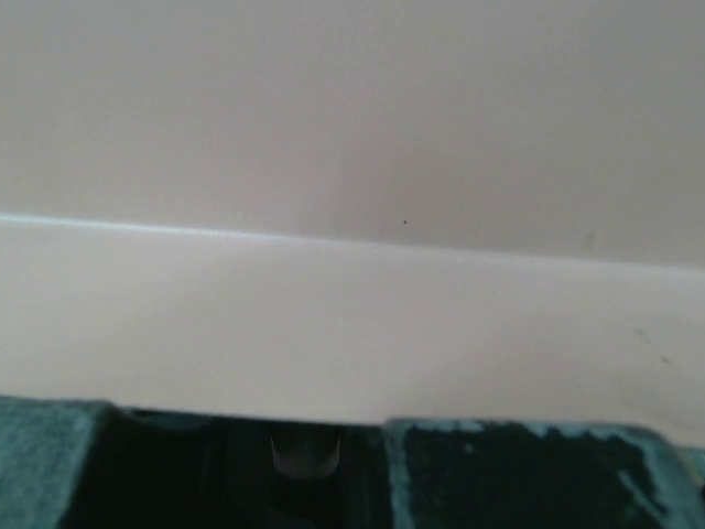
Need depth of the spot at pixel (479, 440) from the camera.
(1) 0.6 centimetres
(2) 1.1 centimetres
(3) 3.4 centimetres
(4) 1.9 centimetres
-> (3) 3.4 centimetres
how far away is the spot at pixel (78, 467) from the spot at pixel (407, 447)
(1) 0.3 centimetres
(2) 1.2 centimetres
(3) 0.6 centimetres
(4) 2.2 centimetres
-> (4) 2.2 centimetres
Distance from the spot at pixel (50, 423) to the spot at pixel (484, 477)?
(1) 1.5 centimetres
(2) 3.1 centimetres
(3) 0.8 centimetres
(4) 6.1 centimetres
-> (2) 3.1 centimetres
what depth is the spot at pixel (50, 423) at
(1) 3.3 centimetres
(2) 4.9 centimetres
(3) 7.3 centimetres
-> (1) 3.3 centimetres
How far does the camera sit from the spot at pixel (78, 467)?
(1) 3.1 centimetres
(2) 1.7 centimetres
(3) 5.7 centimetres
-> (1) 3.1 centimetres
